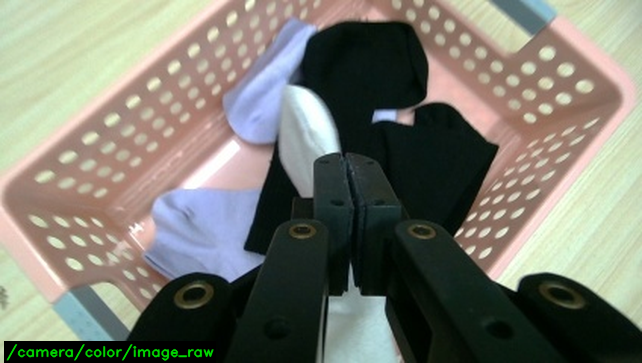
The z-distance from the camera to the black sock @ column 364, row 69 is 25.3 cm.
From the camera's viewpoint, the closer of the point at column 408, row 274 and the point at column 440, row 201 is the point at column 408, row 274.
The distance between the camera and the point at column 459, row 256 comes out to 6.7 cm.
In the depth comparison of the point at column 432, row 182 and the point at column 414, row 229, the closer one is the point at column 414, row 229.
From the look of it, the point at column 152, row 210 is 22.1 cm from the camera.
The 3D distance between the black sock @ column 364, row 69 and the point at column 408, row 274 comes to 21.3 cm.
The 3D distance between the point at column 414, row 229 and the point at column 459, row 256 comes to 1.3 cm.
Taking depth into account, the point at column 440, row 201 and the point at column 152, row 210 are 19.4 cm apart.
